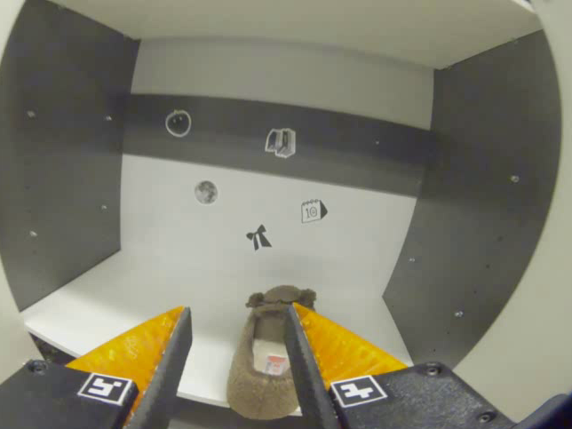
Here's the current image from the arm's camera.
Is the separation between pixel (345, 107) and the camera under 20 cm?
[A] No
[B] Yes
A

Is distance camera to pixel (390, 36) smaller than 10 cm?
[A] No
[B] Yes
A

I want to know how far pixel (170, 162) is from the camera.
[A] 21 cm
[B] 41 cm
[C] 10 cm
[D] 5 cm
B

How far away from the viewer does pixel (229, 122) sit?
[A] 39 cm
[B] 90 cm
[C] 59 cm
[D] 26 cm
A

